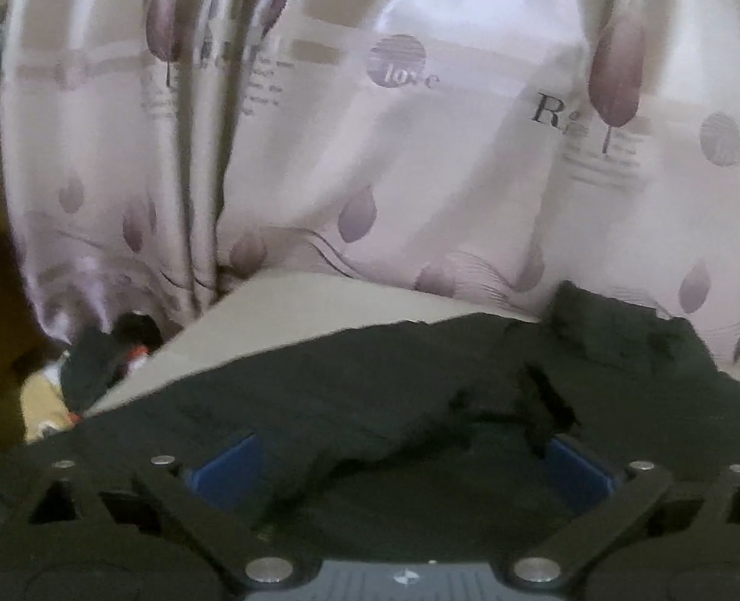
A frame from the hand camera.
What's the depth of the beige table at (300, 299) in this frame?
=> Approximately 600 millimeters.
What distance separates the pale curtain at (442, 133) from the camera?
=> Its depth is about 574 millimeters.
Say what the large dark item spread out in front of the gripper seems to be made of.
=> Dark fabric
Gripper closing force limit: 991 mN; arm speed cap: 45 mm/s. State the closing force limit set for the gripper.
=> 991 mN
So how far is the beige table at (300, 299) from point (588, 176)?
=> They're about 399 millimeters apart.
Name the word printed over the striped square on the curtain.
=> It's a striped circle, and the word is "love".
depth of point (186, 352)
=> Depth: 450 millimeters.
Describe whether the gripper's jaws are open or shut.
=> The gripper's jaws are open, with a wide gap between them.
